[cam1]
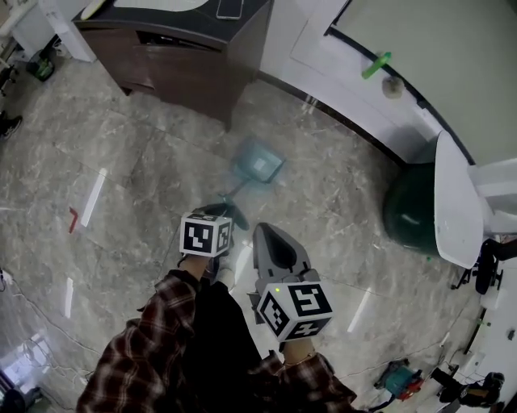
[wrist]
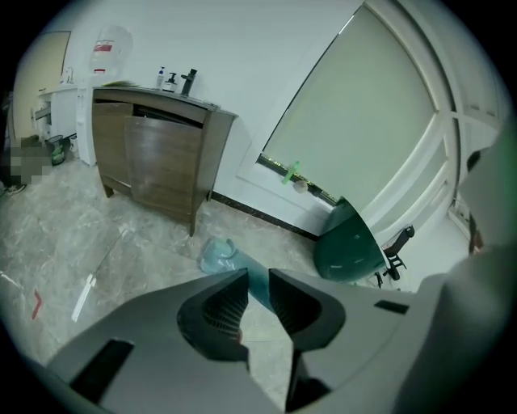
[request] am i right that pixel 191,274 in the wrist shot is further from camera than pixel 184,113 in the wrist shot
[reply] yes
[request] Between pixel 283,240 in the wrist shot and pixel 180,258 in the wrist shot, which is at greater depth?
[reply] pixel 283,240 in the wrist shot
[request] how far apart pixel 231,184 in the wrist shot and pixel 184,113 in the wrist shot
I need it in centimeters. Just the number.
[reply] 74.0
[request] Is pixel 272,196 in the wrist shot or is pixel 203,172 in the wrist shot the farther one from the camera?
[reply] pixel 272,196 in the wrist shot
